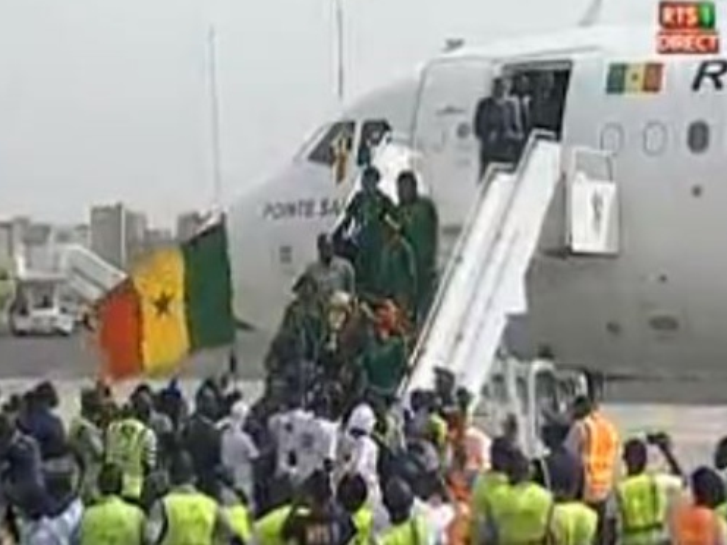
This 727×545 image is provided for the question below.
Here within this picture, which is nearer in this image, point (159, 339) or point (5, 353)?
point (159, 339)

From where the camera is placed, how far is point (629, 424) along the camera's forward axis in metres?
32.0

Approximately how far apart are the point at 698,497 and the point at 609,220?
10359 mm

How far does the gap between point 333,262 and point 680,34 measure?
4463mm

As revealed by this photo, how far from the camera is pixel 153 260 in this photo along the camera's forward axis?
2524 centimetres

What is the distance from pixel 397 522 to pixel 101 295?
51.6ft

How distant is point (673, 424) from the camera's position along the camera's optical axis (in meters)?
32.4

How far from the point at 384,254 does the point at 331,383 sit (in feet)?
8.20

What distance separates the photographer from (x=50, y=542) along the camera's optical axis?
42.0 ft

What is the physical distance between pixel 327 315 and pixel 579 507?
6.91m

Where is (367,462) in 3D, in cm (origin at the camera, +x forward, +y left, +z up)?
(1576, -2, -121)

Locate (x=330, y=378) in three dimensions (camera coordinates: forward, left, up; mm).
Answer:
(19235, 256, -826)

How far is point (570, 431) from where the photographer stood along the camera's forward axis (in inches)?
659

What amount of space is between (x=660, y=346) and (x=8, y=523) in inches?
418

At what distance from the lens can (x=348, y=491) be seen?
1259cm

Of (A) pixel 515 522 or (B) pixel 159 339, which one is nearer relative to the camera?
(A) pixel 515 522

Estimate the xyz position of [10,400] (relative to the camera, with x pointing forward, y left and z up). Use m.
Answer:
(18.93, 2.70, -0.98)

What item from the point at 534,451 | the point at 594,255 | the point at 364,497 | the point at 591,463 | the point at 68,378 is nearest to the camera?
the point at 364,497

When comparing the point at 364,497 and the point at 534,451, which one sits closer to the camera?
the point at 364,497

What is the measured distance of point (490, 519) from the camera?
44.4ft

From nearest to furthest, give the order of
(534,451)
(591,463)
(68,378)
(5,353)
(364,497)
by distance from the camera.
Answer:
(364,497) < (591,463) < (534,451) < (68,378) < (5,353)

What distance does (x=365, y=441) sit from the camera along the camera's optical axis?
16.0m

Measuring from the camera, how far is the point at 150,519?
1285 cm
